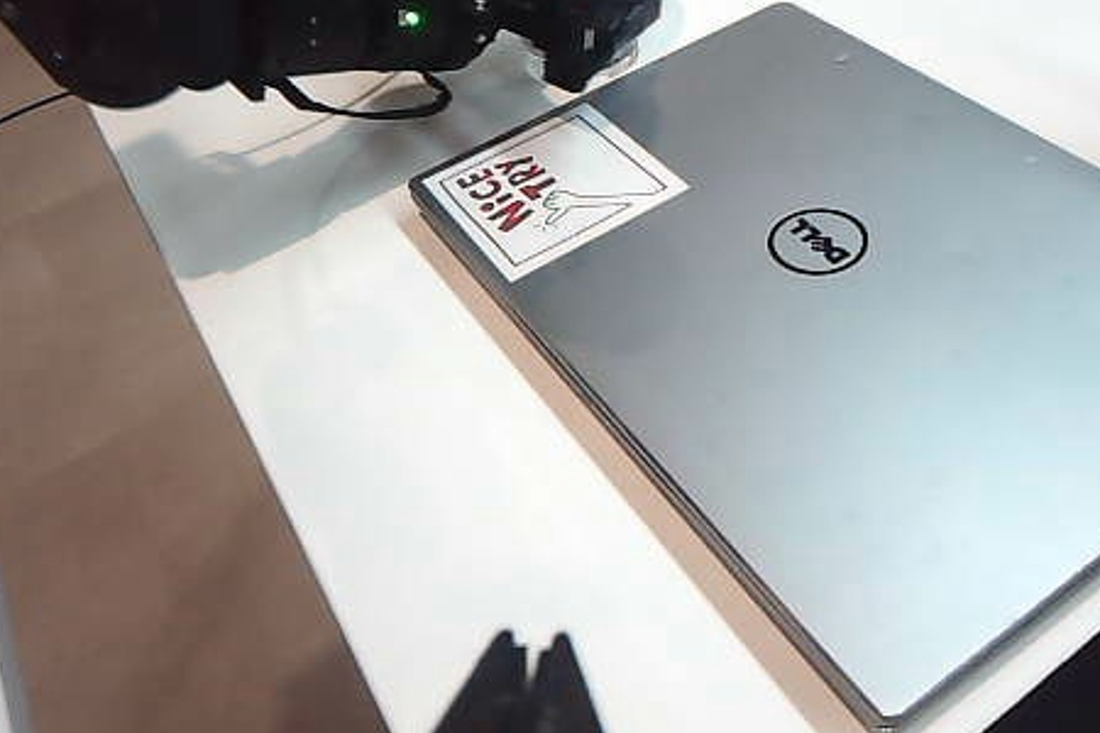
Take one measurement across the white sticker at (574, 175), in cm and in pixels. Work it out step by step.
Real size ≈ 9.0 cm
Endpoints: (467, 231), (636, 143)
Size in the image = √((636 - 467)² + (231 - 143)²) = 191 px
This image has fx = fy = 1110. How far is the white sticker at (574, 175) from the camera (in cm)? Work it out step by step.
Depth = focal length · real size / size in the image = 1110 · 9.0 / 191 = 52.3 cm
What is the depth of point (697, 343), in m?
0.423
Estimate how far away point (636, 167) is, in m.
0.508
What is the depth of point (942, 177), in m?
0.476
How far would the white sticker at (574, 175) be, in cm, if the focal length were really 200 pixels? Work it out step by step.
Depth = focal length · real size / size in the image = 200 · 9.0 / 191 = 9.4 cm
